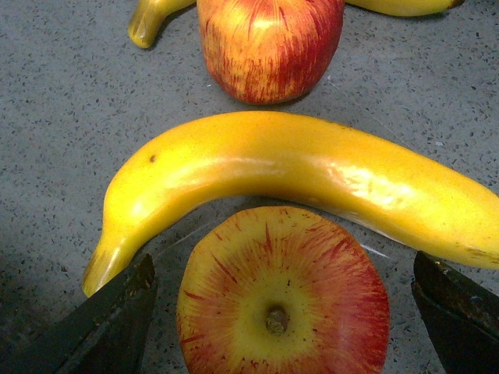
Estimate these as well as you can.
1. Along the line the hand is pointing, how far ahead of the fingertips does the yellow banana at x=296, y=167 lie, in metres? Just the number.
0.041
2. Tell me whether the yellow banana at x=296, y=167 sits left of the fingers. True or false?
False
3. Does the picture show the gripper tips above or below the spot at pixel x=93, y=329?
Above
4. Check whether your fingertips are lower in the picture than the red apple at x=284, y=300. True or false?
False
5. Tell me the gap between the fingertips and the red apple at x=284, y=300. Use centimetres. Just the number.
1.5
